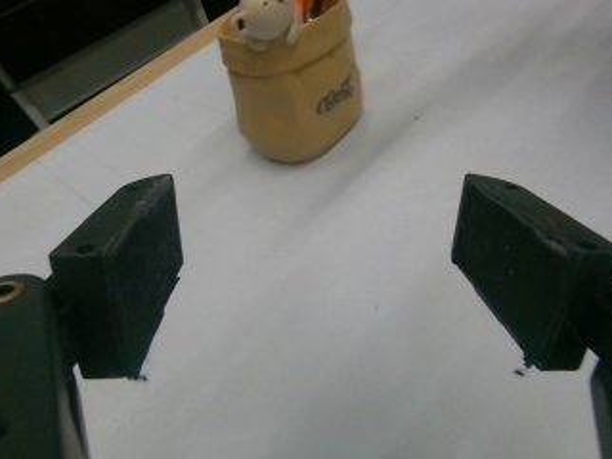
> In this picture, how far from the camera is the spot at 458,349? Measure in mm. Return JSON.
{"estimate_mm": 163}
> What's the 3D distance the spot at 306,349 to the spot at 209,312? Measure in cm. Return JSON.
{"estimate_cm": 5.4}
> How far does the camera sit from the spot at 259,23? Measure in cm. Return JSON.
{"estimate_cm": 19.2}
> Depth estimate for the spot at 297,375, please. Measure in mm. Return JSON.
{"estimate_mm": 170}
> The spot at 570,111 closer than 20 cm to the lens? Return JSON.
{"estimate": false}
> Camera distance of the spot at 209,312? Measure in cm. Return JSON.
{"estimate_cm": 20.1}
